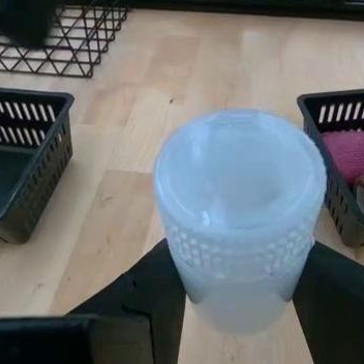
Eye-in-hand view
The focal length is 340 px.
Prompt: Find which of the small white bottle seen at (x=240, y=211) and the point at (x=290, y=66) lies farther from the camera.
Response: the point at (x=290, y=66)

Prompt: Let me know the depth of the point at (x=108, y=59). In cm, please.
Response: approx. 38.2 centimeters

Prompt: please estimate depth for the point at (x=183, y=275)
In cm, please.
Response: approx. 8.1 centimeters

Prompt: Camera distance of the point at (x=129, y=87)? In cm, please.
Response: approx. 34.7 centimeters

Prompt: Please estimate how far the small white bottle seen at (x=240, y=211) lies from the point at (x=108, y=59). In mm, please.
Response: approx. 366 millimeters

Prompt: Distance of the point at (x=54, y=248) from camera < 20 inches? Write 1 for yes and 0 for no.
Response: 1

